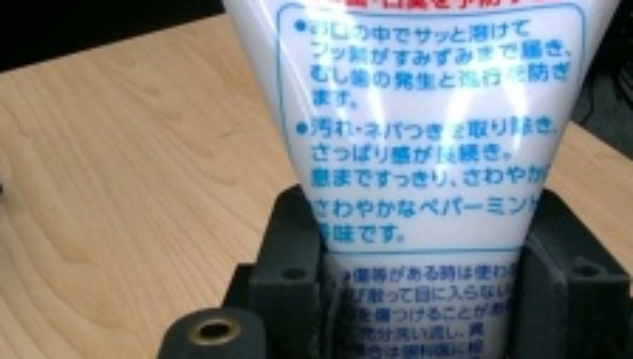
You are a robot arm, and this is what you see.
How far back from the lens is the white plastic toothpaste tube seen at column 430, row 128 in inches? ~3.1 inches.
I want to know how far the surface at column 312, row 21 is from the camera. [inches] ~3.1 inches.
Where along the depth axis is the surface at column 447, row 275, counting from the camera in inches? ~3.2 inches.
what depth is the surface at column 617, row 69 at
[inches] ~67.1 inches.
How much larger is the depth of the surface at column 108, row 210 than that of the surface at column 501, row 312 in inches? ~11.6 inches.
